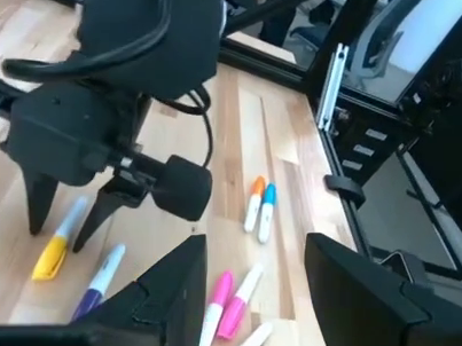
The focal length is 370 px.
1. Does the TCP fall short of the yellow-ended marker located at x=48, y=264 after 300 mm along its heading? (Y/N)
N
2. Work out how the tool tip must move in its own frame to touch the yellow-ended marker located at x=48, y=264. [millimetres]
Left by 141 mm, then down by 90 mm, then forward by 139 mm
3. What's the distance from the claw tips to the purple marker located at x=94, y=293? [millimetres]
197 mm
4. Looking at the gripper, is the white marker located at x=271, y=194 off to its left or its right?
Right
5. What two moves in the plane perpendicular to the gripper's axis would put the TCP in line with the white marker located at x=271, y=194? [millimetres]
Right by 41 mm, then down by 98 mm
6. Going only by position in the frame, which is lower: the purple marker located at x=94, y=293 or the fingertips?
The purple marker located at x=94, y=293
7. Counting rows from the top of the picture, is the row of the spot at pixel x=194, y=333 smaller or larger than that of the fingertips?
Larger
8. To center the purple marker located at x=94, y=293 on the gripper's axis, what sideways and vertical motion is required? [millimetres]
Left by 105 mm, then down by 107 mm
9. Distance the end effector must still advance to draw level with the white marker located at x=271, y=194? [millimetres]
305 mm
